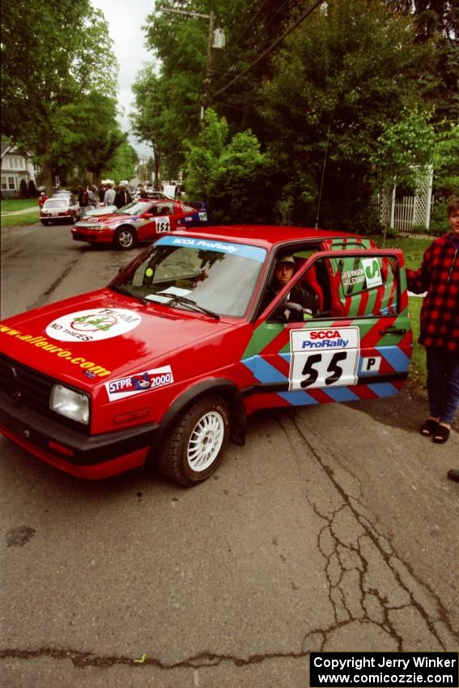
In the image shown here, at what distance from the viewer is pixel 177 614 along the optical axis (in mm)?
2404

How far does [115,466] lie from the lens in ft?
9.61

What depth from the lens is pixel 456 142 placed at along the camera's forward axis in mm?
9586

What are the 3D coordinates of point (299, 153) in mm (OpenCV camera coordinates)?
(1962, -5312, 13477)

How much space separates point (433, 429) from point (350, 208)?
1168cm

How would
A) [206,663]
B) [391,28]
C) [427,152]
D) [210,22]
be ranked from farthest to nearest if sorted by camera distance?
[210,22] → [391,28] → [427,152] → [206,663]

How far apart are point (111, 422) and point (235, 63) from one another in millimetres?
26455

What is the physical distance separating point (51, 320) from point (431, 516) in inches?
120

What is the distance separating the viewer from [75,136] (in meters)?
38.5

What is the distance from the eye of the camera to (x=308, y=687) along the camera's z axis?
6.89 feet

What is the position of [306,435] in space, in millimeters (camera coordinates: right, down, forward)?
(679, 812, 4273)

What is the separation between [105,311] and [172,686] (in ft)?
8.37

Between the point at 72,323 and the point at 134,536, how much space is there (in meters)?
1.58

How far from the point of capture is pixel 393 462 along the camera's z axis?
389 cm

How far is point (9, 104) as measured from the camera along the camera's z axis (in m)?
14.1

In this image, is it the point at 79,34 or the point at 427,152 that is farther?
the point at 79,34

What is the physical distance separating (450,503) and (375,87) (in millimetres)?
11605

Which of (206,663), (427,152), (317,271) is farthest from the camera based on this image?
(427,152)

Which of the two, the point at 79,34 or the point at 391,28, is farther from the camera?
the point at 79,34

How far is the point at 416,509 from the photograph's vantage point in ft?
10.9

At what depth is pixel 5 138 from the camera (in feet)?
52.4

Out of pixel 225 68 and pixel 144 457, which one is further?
pixel 225 68

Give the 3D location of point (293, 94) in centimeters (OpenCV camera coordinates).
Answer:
(170, -663, 1284)
